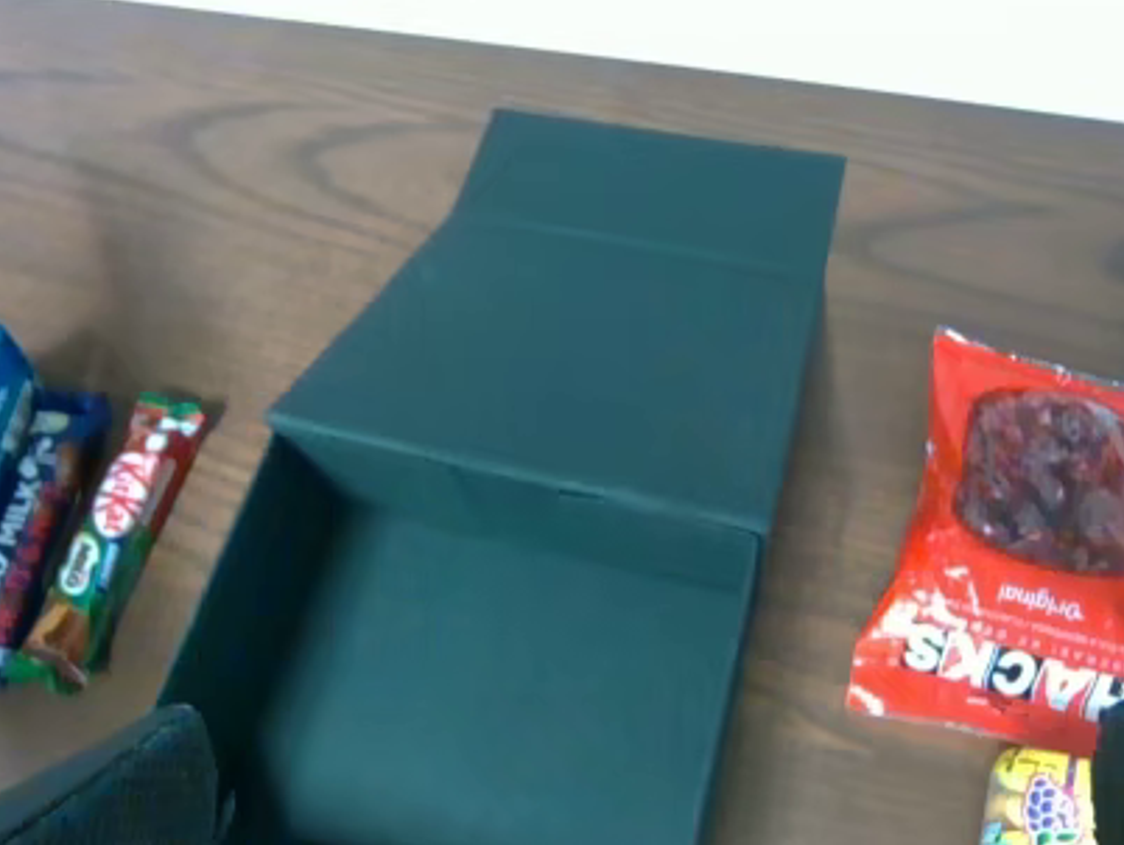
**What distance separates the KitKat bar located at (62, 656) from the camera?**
Approximately 38.6 centimetres

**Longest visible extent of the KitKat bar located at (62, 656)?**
Approximately 13.7 centimetres

